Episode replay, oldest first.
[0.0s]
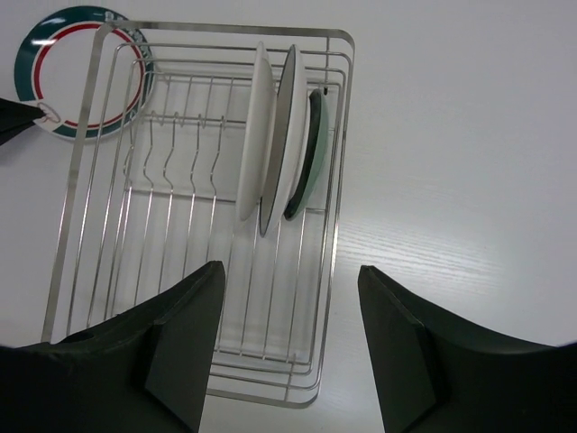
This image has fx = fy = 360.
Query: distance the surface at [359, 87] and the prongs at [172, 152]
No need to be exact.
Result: 28 cm
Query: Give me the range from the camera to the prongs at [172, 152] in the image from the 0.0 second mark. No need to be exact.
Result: 50 cm
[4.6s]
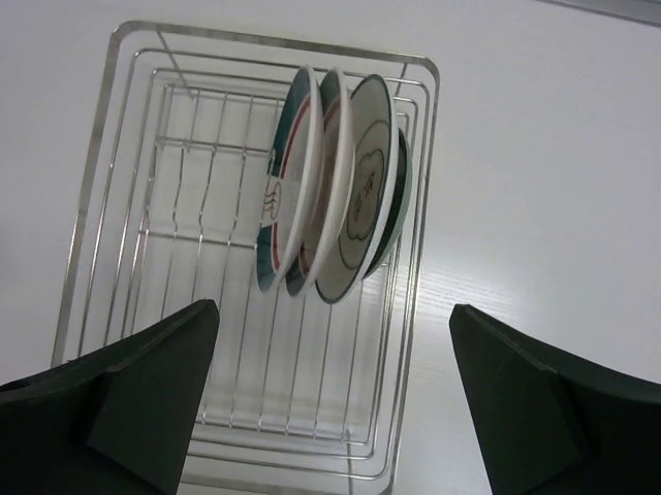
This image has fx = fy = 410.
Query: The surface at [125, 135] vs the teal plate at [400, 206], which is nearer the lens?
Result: the teal plate at [400, 206]
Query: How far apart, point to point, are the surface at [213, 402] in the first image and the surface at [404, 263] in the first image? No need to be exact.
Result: 31 cm
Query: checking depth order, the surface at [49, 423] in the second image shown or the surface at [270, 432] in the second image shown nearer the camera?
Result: the surface at [49, 423] in the second image shown
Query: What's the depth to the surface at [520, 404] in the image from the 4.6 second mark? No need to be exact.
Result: 9 cm
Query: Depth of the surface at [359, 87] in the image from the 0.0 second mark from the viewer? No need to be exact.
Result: 49 cm
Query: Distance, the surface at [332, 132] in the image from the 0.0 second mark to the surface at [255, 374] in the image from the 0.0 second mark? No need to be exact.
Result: 34 cm
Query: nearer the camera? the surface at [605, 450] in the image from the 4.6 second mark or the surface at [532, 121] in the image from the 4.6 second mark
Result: the surface at [605, 450] in the image from the 4.6 second mark
